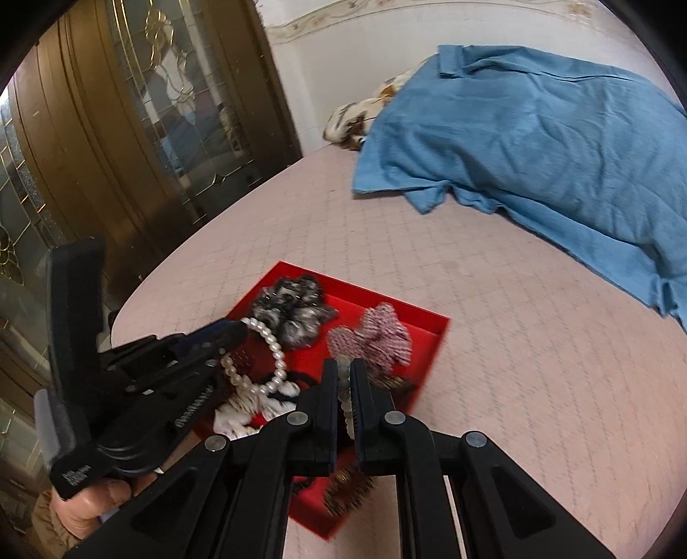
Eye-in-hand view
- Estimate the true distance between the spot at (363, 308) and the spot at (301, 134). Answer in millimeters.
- 1025 mm
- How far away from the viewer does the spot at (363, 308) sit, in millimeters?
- 314 mm
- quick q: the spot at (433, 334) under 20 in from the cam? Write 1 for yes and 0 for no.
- 1
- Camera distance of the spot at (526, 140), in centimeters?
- 30.3 cm
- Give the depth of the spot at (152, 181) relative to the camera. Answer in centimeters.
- 66.4 cm
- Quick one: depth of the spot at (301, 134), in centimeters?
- 100.1 cm
